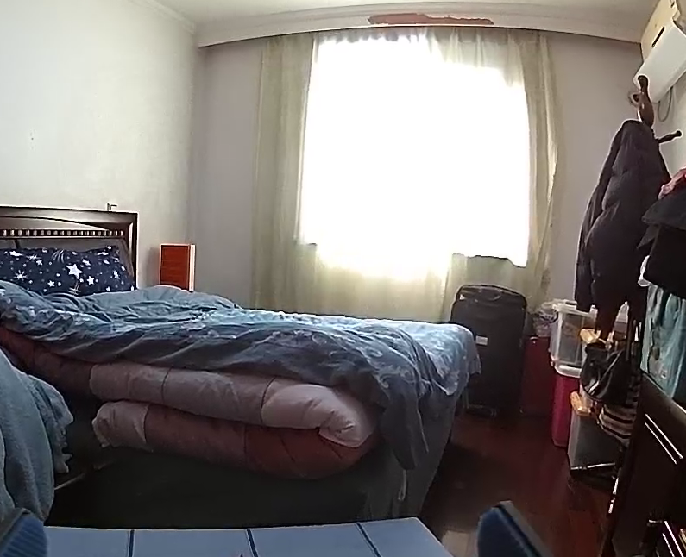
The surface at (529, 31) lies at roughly 3.17 m from the camera.
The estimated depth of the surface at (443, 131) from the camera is 3.36 m.
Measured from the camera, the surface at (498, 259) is 3.28 m away.
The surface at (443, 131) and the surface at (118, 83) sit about 2.09 m from each other.
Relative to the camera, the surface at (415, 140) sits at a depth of 3.41 m.
